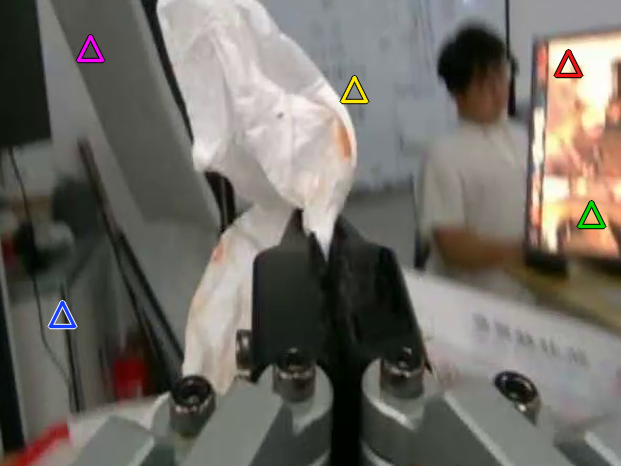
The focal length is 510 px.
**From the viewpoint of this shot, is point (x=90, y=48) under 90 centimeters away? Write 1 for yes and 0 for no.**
0

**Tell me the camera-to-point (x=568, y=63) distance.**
The depth is 116 centimeters.

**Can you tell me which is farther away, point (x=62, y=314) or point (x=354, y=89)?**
Point (x=354, y=89) is farther.

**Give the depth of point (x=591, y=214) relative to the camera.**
It's 117 centimeters away.

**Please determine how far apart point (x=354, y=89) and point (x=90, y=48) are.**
Just about 151 centimeters.

